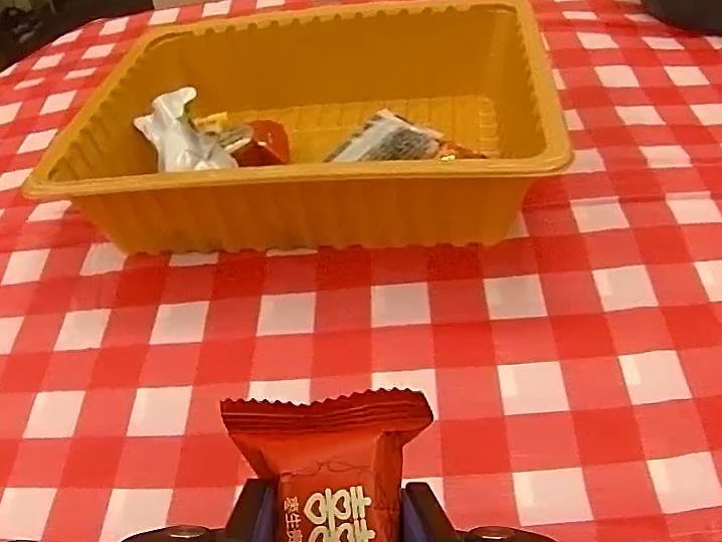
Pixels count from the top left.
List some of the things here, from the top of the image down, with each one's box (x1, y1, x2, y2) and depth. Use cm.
silver snack packet: [133, 86, 237, 172], 41.5 cm
silver snack packet: [326, 109, 443, 163], 42.6 cm

